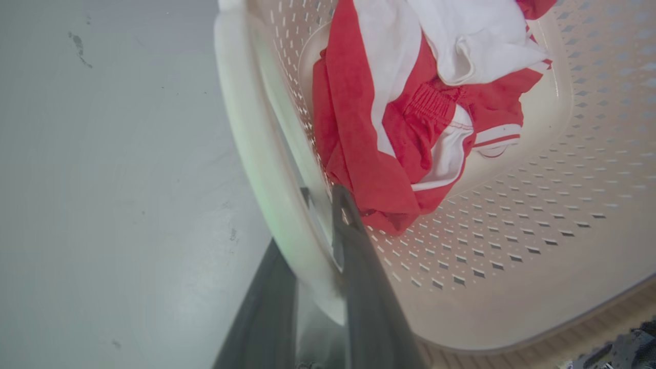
Q1. How far back from the lens is pixel (103, 332) in inches? Answer in JSON.
A1. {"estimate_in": 13.1}

Q2. In the actual world, pixel (142, 226) is how far from pixel (117, 187) in inches? Answer in JSON.
A2. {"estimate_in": 2.2}

Q3. Looking at this photo, what's the depth of pixel (117, 187) in inches? Answer in JSON.
A3. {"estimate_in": 12.0}

Q4. Is the separation between pixel (145, 103) and the camera under 5.8 inches? Answer in JSON.
A4. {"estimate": false}

Q5. Depth to pixel (82, 230), please. Give it in inches. Answer in JSON.
A5. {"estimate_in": 12.1}

Q6. Let me know whether pixel (60, 352) is farther from the camera than 10 inches. Answer in JSON.
A6. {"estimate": true}

Q7. I want to know how far pixel (123, 152) is from the camera. Give it in inches. Answer in JSON.
A7. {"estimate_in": 11.8}

Q8. Could you estimate how far pixel (142, 226) is from the camera in inches? Answer in JSON.
A8. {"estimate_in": 12.5}

